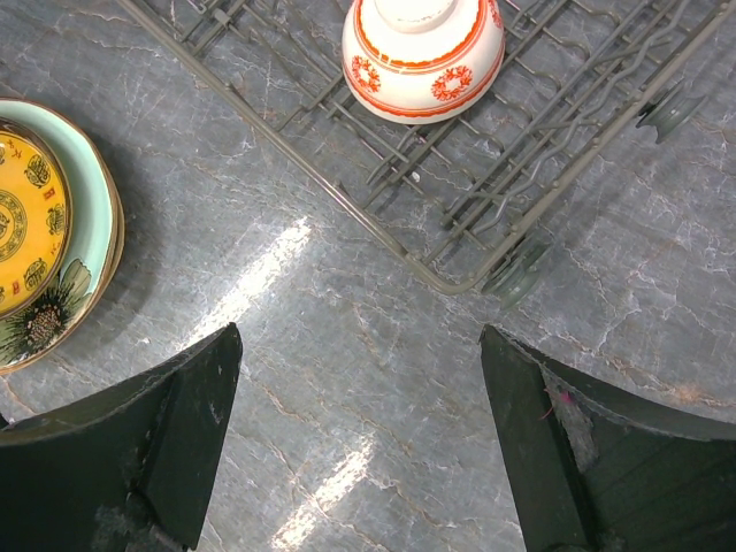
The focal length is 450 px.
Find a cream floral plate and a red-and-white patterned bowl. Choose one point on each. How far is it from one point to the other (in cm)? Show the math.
Cream floral plate: at (37, 328), depth: about 32.0 cm
Red-and-white patterned bowl: at (422, 60), depth: about 27.2 cm
Offset in the image plane: about 31.8 cm
Depth offset = 32.0 - 27.2 = 4.8 cm
Distance = sqrt(offset in the image plane^2 + depth offset^2) = sqrt(31.8^2 + 4.8^2) = 32.2 cm
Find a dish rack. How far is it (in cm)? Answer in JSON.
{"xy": [453, 192], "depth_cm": 32.0}
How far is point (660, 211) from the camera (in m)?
0.303
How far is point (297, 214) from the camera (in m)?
0.331
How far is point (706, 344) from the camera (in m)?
0.294
